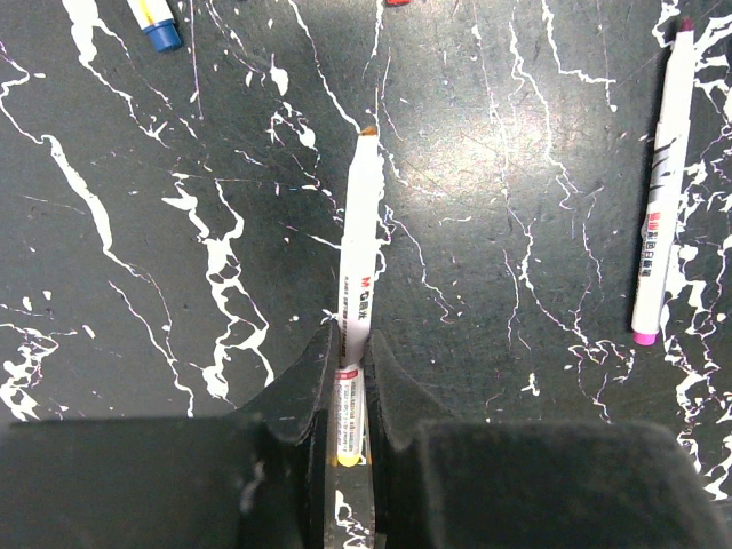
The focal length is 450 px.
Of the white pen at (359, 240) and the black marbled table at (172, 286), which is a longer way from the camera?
The black marbled table.
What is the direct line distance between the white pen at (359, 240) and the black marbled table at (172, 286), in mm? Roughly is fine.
114mm.
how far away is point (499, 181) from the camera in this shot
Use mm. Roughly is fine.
176mm.
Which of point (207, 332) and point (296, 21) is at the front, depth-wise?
Point (296, 21).
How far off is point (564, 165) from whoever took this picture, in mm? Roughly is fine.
173mm.
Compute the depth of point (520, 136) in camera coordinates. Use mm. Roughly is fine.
168mm.
